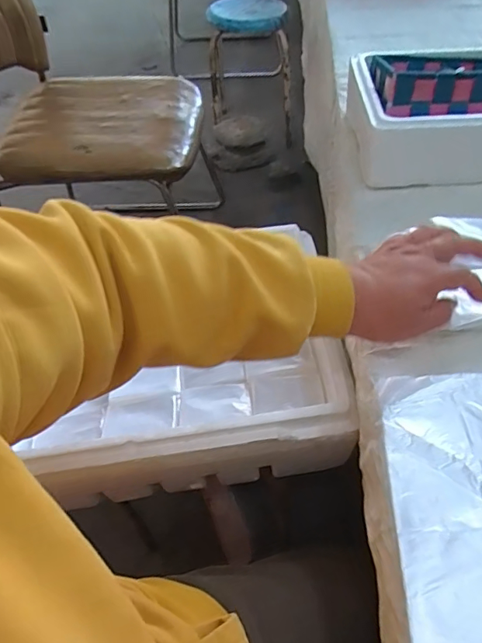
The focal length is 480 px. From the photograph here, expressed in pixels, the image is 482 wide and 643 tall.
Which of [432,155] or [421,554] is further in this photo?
[432,155]

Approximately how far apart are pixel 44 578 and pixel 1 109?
217.0 cm

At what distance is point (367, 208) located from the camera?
629 mm

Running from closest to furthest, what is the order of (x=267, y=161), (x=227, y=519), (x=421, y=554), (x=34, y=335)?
(x=34, y=335) < (x=421, y=554) < (x=227, y=519) < (x=267, y=161)

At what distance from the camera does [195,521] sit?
90.4 cm

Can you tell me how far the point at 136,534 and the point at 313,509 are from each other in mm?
356

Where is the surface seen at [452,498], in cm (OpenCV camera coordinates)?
(16.5, 13.9, 35.5)

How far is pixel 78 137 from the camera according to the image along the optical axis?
1109 mm

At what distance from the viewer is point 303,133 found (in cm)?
170.8

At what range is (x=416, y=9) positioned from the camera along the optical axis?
96.3 centimetres

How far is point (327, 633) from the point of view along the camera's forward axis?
0.385m

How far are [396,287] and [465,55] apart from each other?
1.495 ft

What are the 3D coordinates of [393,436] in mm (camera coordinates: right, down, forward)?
(129, 97, 390)

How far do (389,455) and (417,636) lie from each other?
130 millimetres

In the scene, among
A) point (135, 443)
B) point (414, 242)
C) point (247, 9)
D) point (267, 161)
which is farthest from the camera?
point (267, 161)

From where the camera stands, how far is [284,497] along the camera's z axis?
986 mm

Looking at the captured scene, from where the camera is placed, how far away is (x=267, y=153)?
166.4 centimetres

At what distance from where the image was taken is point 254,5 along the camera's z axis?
1.455 metres

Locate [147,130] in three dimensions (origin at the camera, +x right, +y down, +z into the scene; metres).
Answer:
(-0.202, -0.415, 1.115)

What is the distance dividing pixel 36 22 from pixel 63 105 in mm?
163

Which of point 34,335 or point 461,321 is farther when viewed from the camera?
point 461,321

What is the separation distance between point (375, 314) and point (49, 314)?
249mm
